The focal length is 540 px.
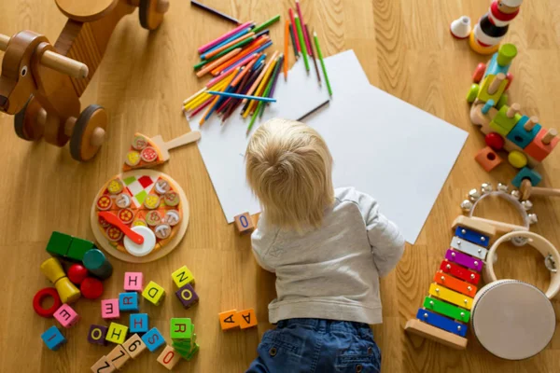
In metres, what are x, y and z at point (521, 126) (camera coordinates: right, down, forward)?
(0.53, -0.13, 1.20)

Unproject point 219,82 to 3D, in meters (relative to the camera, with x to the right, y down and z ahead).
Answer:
(-0.14, -0.25, 1.30)

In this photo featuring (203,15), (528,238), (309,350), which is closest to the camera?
(309,350)

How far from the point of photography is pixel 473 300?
3.65 ft

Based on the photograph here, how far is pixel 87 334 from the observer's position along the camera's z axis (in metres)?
1.13

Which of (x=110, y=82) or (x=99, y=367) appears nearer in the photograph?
(x=99, y=367)

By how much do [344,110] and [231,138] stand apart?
0.91 ft

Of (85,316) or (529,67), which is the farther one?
(529,67)

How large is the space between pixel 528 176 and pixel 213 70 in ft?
2.54

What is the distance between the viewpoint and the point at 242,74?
1.28 meters

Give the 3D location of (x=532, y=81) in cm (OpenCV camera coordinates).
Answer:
(62, -26, 134)

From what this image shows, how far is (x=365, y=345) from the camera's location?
995mm

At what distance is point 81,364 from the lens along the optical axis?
1.11 meters

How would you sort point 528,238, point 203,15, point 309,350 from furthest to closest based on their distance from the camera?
1. point 203,15
2. point 528,238
3. point 309,350

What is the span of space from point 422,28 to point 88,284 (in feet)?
3.31

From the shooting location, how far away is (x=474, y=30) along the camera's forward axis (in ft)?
4.41

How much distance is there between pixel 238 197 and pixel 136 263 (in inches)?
10.4

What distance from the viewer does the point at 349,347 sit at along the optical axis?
0.98m

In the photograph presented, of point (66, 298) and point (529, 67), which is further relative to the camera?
point (529, 67)

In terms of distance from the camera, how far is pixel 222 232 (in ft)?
3.95

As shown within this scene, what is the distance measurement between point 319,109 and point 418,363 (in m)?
0.61

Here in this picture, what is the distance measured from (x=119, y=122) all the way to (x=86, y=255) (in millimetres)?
344

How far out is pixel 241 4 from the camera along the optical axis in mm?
1388
